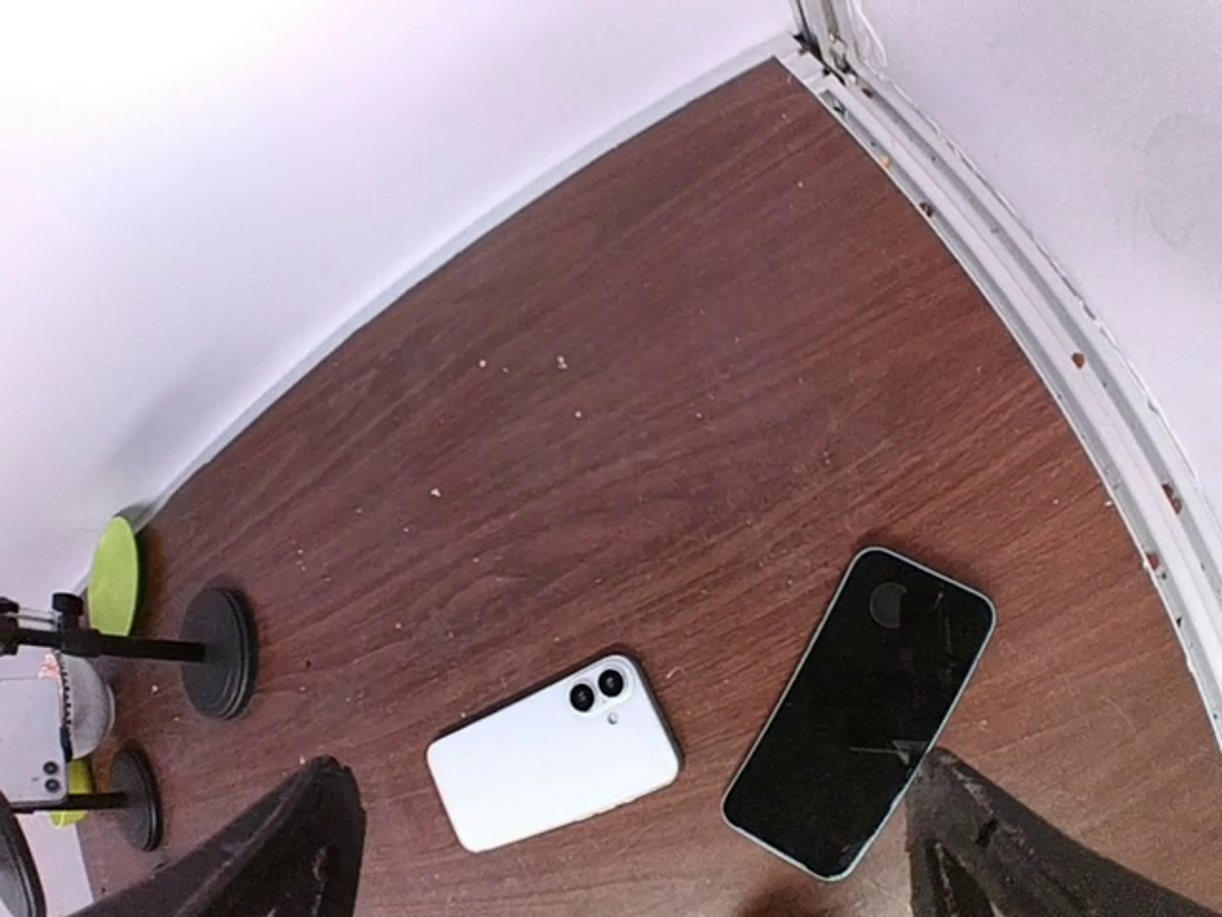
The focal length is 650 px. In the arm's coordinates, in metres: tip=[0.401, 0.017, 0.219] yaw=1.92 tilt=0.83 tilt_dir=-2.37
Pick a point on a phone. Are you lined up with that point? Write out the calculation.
Phone: at (867, 702)
Going straight down, the gripper lands at: (814, 703)
Offset right in the picture: about 0.024 m
Offset up in the picture: about -0.001 m
Picture right, in the arm's axes = (cos(yaw), sin(yaw)) = (cos(1.92), sin(1.92)) = (-0.342, 0.940)
Picture up, in the arm's axes = (-sin(yaw), cos(yaw)) = (-0.940, -0.342)
Move = offset right * picture right + offset up * picture up = 0.024 * (-0.342, 0.940) + (-0.001) * (-0.940, -0.342) = (-0.007, 0.023) m
New position = tip + move = (0.401, 0.017) + (-0.007, 0.023) = (0.394, 0.040) m
Length of the move = sqrt((-0.007)^2 + 0.023^2) = 0.024 m
Lined up (within 0.02 m)? 0.024 >= 0.02, so no
